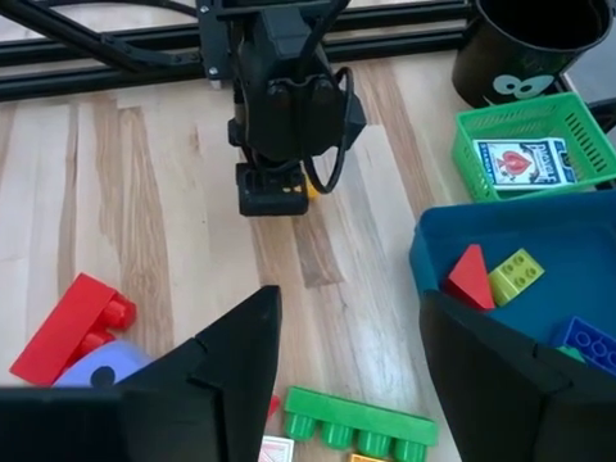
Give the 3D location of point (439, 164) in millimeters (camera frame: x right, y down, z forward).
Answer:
(153, -77, 484)

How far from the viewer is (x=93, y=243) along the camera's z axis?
0.423m

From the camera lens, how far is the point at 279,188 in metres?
0.328

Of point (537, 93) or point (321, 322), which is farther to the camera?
point (537, 93)

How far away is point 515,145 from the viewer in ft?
1.547

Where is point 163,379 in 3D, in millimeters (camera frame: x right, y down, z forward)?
(-21, 21, 60)

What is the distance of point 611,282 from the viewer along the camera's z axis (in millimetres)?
432

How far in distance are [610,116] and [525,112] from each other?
0.123m

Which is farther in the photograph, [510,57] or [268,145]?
[510,57]

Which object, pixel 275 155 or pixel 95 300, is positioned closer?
pixel 275 155

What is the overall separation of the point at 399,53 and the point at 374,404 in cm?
43.3

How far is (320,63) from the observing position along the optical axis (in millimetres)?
240

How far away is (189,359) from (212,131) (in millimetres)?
451

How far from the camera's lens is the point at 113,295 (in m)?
0.371

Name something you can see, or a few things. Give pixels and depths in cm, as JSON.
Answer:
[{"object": "green brick", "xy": [359, 421], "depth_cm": 34.3}, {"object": "picture card", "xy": [524, 162], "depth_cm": 46.3}]

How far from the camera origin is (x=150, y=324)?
0.393 m

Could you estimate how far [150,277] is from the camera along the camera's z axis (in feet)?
1.348

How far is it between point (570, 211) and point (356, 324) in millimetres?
256
